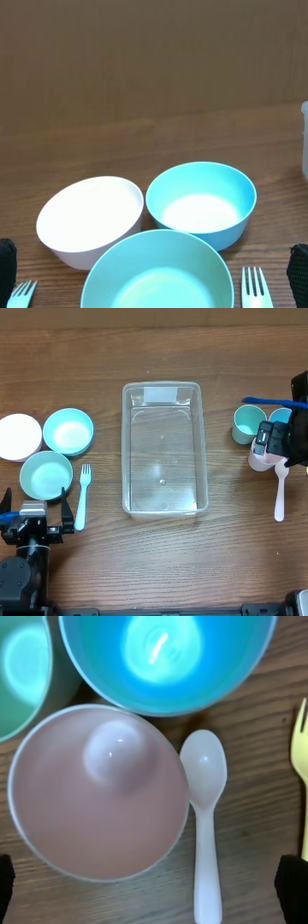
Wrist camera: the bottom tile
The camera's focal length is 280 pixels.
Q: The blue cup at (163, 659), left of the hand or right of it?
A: right
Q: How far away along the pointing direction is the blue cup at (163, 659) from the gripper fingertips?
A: about 4.6 inches
